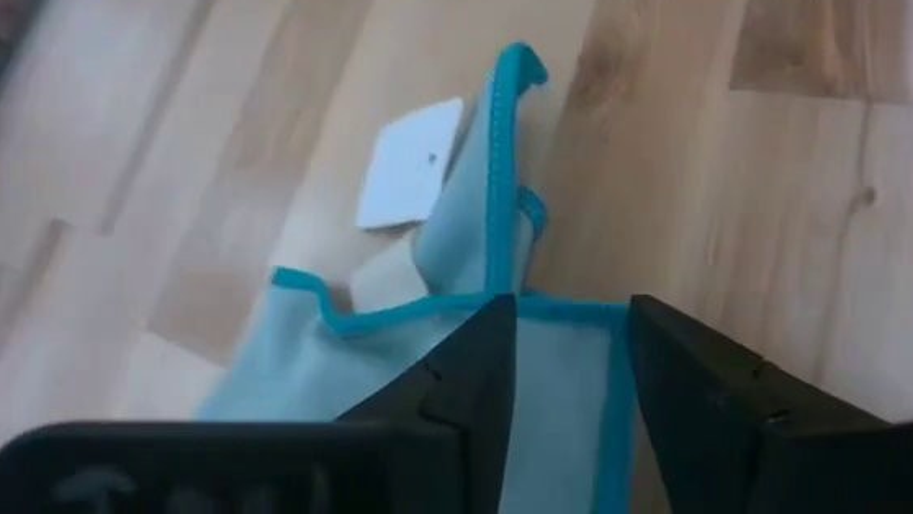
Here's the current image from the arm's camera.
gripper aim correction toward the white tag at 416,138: left by 4.5 centimeters, up by 2.1 centimeters
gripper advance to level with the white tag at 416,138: 7.4 centimeters
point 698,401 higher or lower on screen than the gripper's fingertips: lower
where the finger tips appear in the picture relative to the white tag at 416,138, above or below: below
